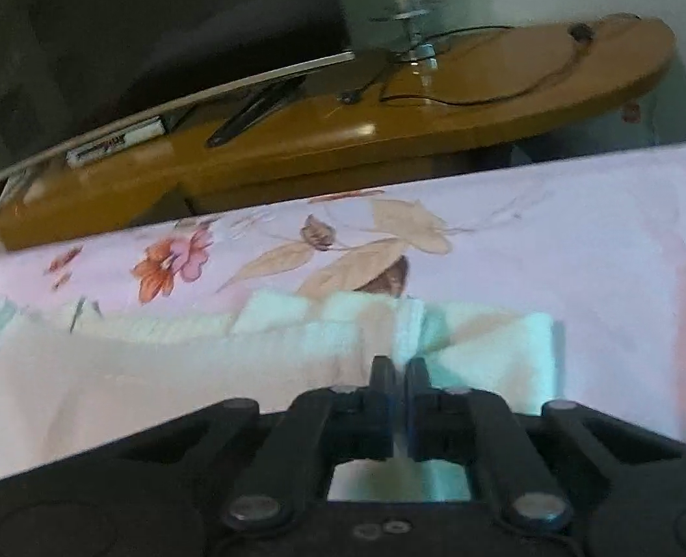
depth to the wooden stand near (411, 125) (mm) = 546
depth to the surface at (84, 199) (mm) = 776
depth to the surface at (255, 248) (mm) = 273
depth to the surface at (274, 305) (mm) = 217
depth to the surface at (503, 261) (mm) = 204
